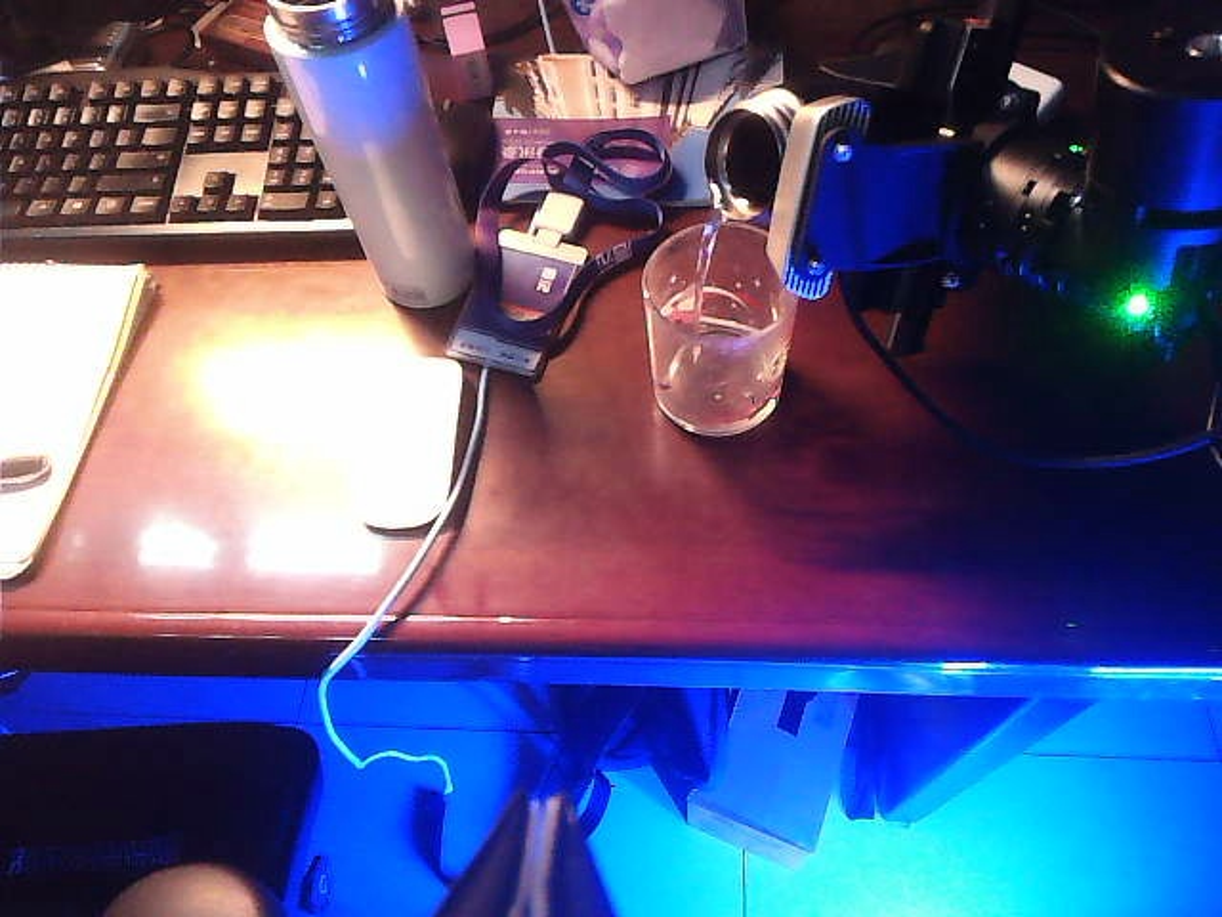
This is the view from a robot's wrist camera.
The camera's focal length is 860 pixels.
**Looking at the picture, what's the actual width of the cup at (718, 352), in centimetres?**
Best guess: 7.5 cm.

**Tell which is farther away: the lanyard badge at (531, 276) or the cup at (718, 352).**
My answer is the lanyard badge.

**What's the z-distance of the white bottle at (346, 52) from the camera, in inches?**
That's 16.1 in.

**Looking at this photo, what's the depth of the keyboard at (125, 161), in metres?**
Around 0.598 m.

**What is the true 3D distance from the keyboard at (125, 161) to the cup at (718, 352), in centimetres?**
roughly 45.2 cm

